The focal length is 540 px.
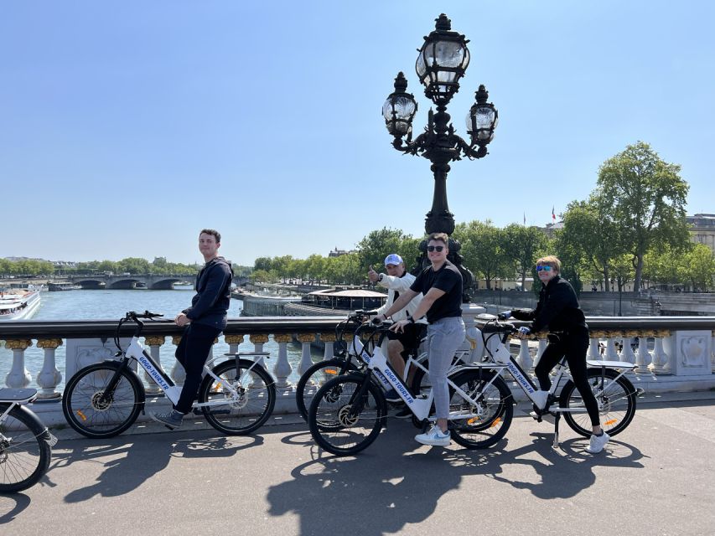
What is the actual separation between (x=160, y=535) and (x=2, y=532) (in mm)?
925

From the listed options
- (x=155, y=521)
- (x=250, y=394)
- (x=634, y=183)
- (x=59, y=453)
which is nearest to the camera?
(x=155, y=521)

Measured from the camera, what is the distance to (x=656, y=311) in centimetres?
5159

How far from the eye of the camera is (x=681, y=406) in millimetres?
6305

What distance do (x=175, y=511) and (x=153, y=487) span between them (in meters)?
0.49

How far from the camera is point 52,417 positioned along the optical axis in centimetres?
521

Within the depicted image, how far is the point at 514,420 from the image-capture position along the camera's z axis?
5750 millimetres

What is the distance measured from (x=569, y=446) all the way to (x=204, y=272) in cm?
370

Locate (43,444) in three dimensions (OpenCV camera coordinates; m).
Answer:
(-2.17, 1.22, 3.74)

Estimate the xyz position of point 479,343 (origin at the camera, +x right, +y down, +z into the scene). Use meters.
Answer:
(1.42, 0.89, 6.35)

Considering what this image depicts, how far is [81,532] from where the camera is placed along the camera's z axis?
316 centimetres

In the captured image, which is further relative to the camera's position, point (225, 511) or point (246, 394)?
point (246, 394)

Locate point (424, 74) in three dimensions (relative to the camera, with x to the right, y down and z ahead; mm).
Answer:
(922, -2657, 7465)

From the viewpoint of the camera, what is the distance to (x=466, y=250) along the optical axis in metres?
74.1

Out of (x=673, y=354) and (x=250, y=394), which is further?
(x=673, y=354)

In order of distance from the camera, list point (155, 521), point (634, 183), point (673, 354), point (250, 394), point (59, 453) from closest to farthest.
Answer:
point (155, 521), point (59, 453), point (250, 394), point (673, 354), point (634, 183)

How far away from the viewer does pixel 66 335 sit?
5375 millimetres

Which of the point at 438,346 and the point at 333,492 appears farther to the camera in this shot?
the point at 438,346

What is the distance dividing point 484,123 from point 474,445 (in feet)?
16.2

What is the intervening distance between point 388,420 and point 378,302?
49203mm

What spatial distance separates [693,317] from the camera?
751 centimetres

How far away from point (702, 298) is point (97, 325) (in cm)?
5671

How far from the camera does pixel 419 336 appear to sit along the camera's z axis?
5211 mm
